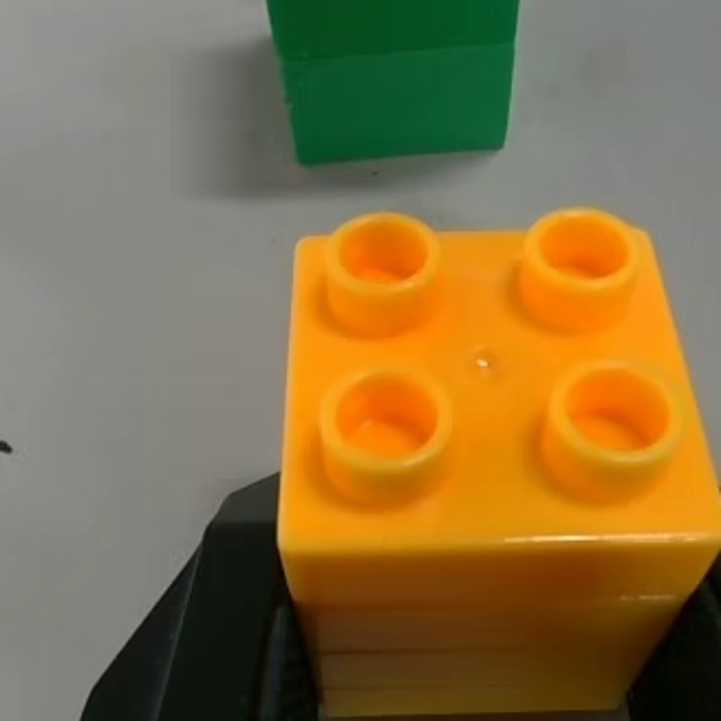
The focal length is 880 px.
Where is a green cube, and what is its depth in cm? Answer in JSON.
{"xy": [389, 23], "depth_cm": 10.9}
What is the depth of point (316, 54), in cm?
11.2
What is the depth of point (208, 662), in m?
0.064
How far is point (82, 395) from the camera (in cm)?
11.5
